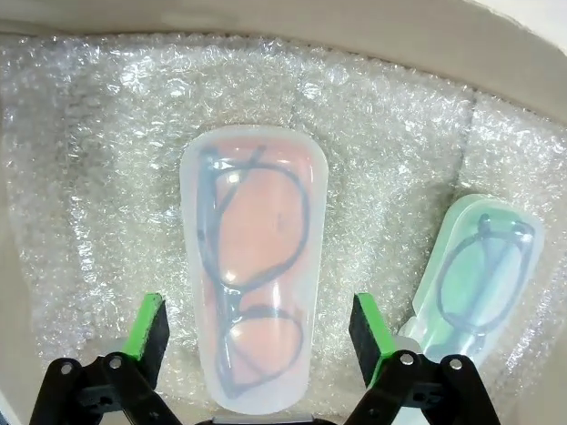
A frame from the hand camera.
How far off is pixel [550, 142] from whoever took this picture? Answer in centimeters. 13.8
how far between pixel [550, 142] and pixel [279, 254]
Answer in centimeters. 16.3
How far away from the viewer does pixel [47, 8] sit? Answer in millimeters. 77
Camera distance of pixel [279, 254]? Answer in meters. 0.156
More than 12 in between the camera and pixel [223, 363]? No
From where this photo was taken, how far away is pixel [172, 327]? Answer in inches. 7.3
